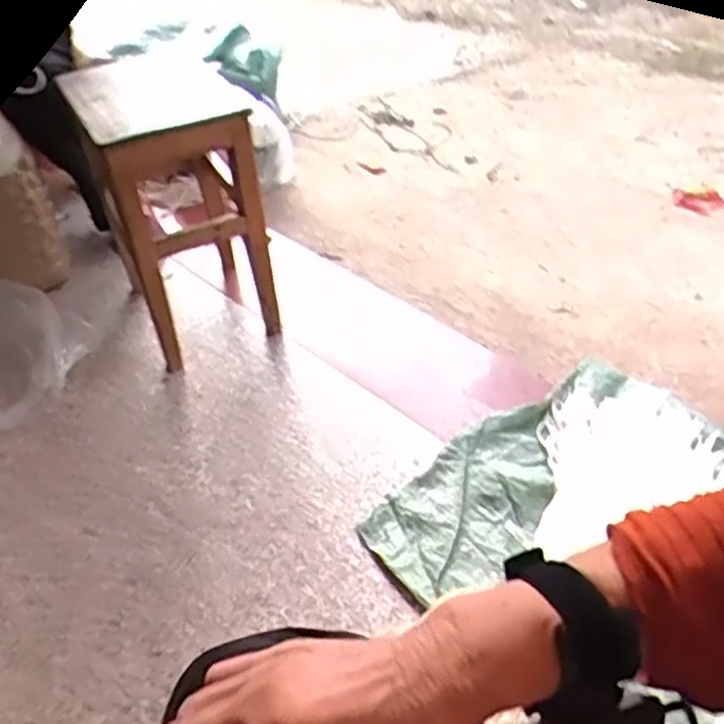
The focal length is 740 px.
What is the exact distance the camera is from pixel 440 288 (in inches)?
60.89

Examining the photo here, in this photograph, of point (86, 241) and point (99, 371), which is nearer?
point (99, 371)

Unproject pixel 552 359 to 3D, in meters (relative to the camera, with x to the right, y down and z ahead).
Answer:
(0.362, -0.005, 1.406)

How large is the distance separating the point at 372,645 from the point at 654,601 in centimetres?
12.3

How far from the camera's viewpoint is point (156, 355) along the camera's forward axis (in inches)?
53.44

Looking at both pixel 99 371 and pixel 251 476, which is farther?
pixel 99 371

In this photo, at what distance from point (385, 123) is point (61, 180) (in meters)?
1.088

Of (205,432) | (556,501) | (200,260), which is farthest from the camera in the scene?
(200,260)

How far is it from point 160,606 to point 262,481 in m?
0.239

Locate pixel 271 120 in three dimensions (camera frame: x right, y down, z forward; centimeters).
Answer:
(-22.4, -59.8, 183.2)

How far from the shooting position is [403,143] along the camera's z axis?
2.405 m

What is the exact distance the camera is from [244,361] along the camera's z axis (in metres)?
1.340

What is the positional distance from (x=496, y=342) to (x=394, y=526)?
541 mm

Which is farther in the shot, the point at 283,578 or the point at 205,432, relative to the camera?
the point at 205,432

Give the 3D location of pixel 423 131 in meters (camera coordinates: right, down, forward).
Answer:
(0.200, -0.746, 2.394)

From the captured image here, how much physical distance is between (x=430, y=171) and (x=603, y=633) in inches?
76.29

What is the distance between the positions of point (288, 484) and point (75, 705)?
0.395 meters

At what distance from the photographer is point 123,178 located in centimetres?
109.4

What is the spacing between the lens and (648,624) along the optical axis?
316mm

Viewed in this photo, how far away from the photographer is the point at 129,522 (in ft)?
3.452

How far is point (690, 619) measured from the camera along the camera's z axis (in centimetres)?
32.0

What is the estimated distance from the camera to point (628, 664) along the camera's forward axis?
0.323 metres

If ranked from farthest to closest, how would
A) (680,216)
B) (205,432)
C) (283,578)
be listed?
(680,216) > (205,432) > (283,578)
